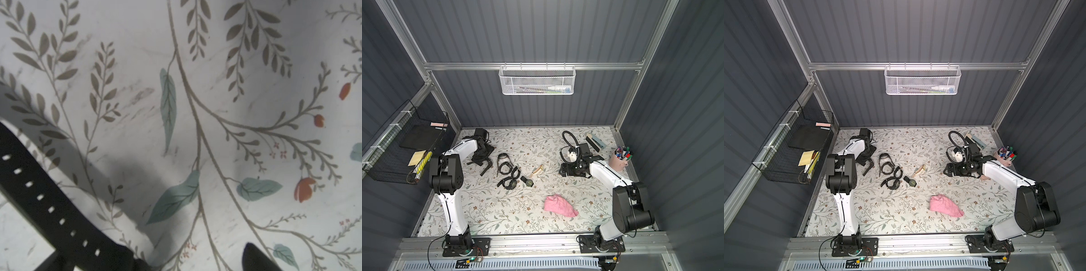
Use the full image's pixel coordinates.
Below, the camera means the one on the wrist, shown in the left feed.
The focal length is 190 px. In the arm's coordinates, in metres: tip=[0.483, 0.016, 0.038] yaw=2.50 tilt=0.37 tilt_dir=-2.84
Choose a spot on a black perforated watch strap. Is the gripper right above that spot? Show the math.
Black perforated watch strap: at (23, 168)
Where the gripper would land: (148, 230)
Gap right in the image ≈ -0.057 m
Gap up in the image ≈ 0.041 m
Image right, in the arm's axes = (cos(yaw), sin(yaw)) = (cos(2.50), sin(2.50)) = (-0.801, 0.598)
Image up, in the arm's axes = (-sin(yaw), cos(yaw)) = (-0.598, -0.801)
Move = gap right × image right + gap up × image up = -0.057 × (-0.801, 0.598) + 0.041 × (-0.598, -0.801) = (0.021, -0.067) m
Target = tip + move = (0.483, 0.016) + (0.021, -0.067) = (0.504, -0.051) m
Distance to move = √(0.021² + (-0.067)²) = 0.070 m
Lined up (within 0.02 m)? 0.070 ≥ 0.02, so no
